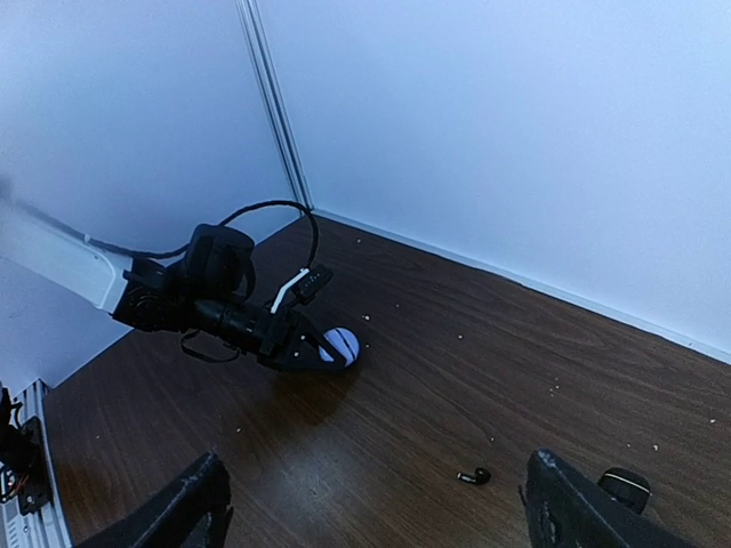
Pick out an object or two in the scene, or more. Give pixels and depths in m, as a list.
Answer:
- earbud (474,475): 0.330 m

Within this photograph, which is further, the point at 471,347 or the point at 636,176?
the point at 471,347

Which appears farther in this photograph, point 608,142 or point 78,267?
point 608,142

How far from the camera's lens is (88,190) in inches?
21.99

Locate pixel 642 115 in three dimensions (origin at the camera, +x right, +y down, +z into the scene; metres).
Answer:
(0.295, -0.169, 0.326)

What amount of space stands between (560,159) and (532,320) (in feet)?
0.700

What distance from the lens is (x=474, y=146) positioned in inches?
20.27

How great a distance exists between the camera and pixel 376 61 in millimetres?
545

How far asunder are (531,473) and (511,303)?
460 mm

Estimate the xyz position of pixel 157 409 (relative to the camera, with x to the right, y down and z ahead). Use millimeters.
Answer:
(-306, 197, 473)

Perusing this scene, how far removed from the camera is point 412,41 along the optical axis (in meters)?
0.481

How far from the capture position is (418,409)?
415 mm

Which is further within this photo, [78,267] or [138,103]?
[138,103]

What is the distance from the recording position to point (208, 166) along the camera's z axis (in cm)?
72.6

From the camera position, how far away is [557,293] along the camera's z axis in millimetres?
517

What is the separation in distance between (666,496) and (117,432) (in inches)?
26.82

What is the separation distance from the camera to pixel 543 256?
528 mm

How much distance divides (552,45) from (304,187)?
25.41 inches
